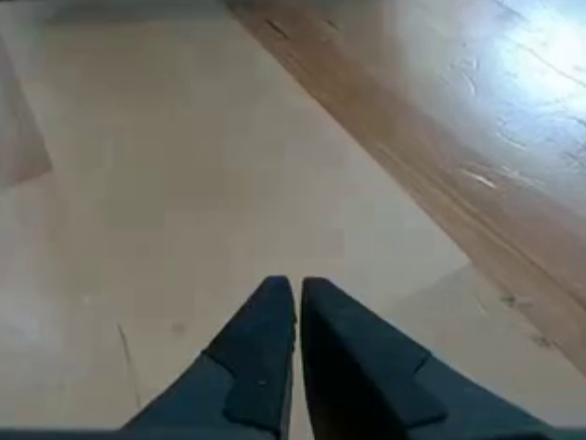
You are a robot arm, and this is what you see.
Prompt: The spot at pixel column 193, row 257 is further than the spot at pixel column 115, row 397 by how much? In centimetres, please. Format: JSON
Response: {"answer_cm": 3}

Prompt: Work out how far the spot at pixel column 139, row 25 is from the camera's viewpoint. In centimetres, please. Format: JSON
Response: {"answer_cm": 26}

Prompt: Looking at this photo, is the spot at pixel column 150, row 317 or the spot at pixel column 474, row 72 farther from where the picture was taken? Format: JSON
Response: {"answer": "spot at pixel column 474, row 72"}

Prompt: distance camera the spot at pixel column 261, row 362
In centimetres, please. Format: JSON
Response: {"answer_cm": 7}

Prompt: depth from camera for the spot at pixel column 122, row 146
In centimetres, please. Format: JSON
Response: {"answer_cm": 21}

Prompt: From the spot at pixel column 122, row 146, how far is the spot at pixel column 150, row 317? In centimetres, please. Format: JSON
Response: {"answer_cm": 7}

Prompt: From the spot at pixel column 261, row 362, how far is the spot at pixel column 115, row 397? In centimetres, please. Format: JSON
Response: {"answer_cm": 9}

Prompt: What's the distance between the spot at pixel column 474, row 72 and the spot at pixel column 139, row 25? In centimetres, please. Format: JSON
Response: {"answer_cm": 14}

